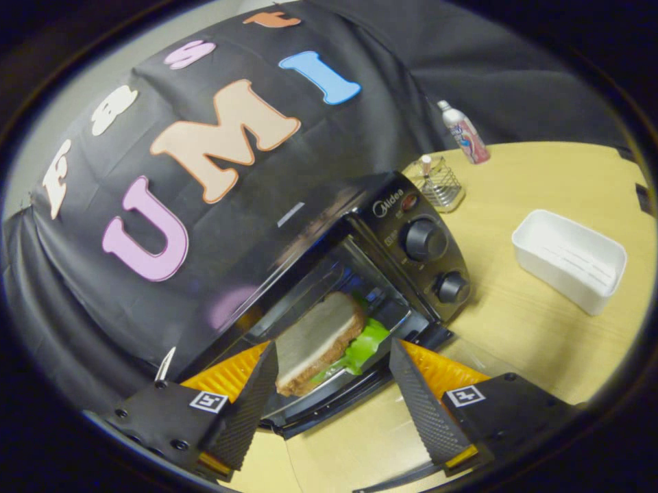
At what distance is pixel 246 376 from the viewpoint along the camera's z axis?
88mm

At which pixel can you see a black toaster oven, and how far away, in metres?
(401,226), 0.150 metres

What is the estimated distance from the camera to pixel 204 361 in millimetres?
130

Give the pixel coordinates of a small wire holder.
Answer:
(439, 183)

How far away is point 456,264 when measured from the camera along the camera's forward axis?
0.586 ft

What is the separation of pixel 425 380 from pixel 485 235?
301mm

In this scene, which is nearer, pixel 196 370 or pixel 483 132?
pixel 196 370

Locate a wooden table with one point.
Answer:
(521, 329)

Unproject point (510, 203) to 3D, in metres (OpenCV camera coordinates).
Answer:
(0.312, -0.090, 0.287)

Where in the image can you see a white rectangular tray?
[569, 260]

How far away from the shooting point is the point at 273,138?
0.539m

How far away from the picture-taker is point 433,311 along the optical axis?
18.6cm

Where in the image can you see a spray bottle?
(465, 133)

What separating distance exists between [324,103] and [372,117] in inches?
6.48

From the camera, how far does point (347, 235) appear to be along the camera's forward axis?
144mm

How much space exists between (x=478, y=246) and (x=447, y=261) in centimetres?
16.1

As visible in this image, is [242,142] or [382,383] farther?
[242,142]

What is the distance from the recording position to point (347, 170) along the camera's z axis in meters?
0.624

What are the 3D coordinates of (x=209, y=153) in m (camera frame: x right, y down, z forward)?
(-0.321, -0.288, 0.493)

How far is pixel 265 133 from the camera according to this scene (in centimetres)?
52.8

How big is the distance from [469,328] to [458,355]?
0.038 m

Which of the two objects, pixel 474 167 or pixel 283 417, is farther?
pixel 474 167
